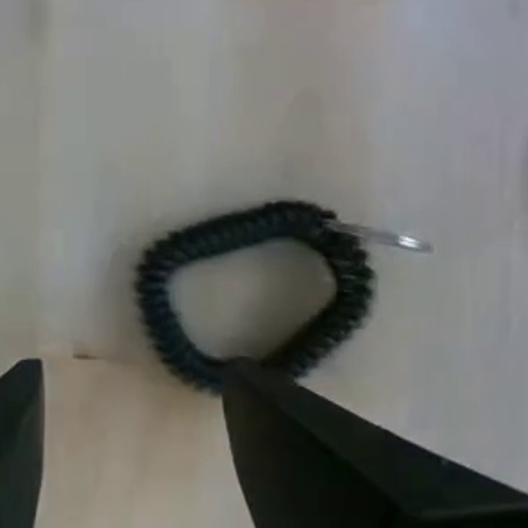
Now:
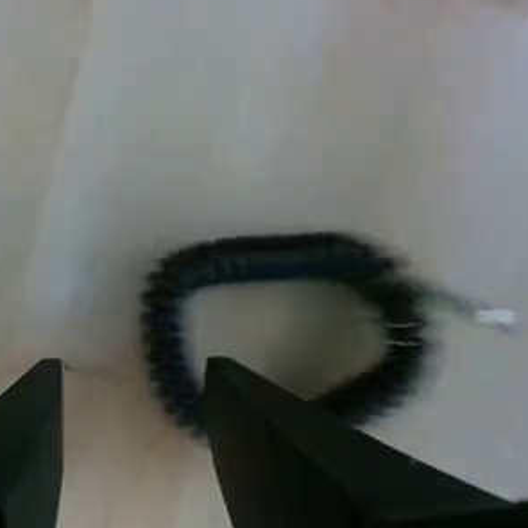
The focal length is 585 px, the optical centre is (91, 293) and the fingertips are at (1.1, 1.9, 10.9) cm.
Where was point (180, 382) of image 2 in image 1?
[177, 347]
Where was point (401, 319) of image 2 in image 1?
[344, 258]
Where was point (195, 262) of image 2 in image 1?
[170, 250]
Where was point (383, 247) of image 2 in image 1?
[321, 205]
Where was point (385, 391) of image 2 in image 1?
[346, 318]
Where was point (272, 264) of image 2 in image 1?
[235, 236]
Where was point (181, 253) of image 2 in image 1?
[159, 244]
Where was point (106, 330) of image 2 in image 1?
[108, 318]
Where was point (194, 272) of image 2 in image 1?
[171, 258]
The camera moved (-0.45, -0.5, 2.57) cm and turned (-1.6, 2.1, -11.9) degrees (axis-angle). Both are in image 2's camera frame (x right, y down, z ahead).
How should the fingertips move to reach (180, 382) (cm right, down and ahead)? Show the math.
In image 1: (177, 347)
Lens distortion: small
Without the rotation = (177, 347) rotated by (1.6, -2.1, 11.9) degrees = (144, 345)
Disparity in y = 345 - 382 = -37 px
Pixels from centre = 345 - 293 = 52 px
Depth = (focal length * move down - pixels from centre * move ahead) / disparity = (585 * (-0.5) - 52 * 2.57) / (-37) = (-292.5 - 133.64) / (-37) = -426.14 / (-37) = 11.5 cm
Right of the camera = (x - centre x) * depth / focal length = (180 - 91) * 11.5 / 585 = 1.7 cm
Down from the camera = (y - centre y) * depth / focal length = (382 - 293) * 11.5 / 585 = 1.7 cm
From the fingertips = (right, down, depth) - fingertips = (1.7, 1.7, 11.5) - (1.1, 1.9, 10.9) = (0.6, -0.2, 0.6) cm
Between the fingers? maybe
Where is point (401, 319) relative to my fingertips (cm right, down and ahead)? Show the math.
In image 1: (344, 258)
Lens distortion: small
Without the rotation = (344, 258) rotated by (1.6, -2.1, 11.9) degrees = (323, 292)
Disparity in x = 323 - 401 = -78 px
Pixels from centre = 323 - 91 = 232 px
Depth = (focal length * move right - pixels from centre * move ahead) / disparity = (585 * (-0.45) - 232 * 2.57) / (-78) = (-263.25 - 596.24) / (-78) = -859.49 / (-78) = 11.0 cm
Right of the camera = (x - centre x) * depth / focal length = (401 - 91) * 11.0 / 585 = 5.8 cm
Down from the camera = (y - centre y) * depth / focal length = (319 - 293) * 11.0 / 585 = 0.5 cm
From the fingertips = (right, down, depth) - fingertips = (5.8, 0.5, 11.0) - (1.1, 1.9, 10.9) = (4.7, -1.4, 0.1) cm
Between the fingers? maybe
